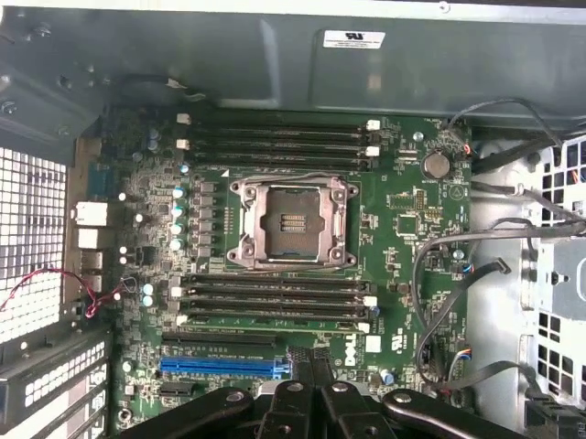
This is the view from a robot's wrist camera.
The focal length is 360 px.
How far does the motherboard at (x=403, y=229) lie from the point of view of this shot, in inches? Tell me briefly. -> The motherboard at (x=403, y=229) sits 11.5 inches from the camera.
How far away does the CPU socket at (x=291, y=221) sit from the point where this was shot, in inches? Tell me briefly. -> The CPU socket at (x=291, y=221) sits 11.4 inches from the camera.
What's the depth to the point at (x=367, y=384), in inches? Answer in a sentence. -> From the lens, the point at (x=367, y=384) is about 11.4 inches away.
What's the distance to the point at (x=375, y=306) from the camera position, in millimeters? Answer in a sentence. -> The distance between the lens and the point at (x=375, y=306) is 284 millimeters.
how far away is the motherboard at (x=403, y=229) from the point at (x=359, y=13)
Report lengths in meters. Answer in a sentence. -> The actual distance between the point at (x=359, y=13) and the motherboard at (x=403, y=229) is close to 0.182 meters.
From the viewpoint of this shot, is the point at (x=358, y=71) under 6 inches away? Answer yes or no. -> no
